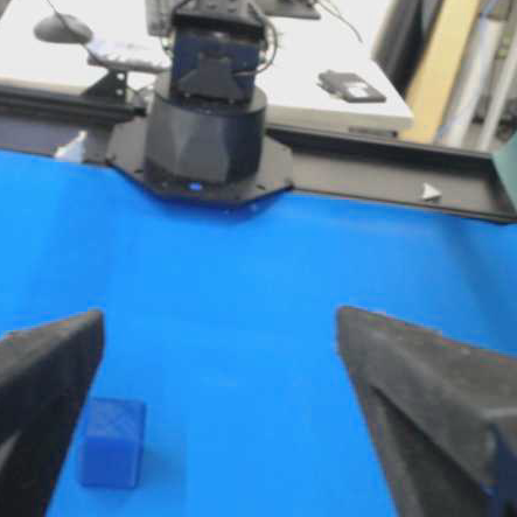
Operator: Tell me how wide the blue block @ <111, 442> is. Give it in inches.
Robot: 1.4 inches
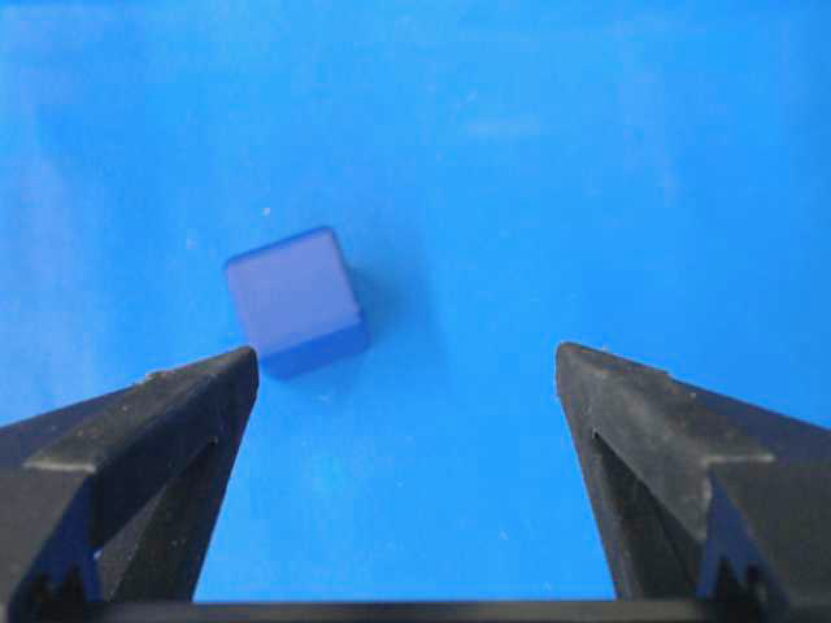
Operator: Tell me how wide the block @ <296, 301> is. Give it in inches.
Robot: 1.5 inches
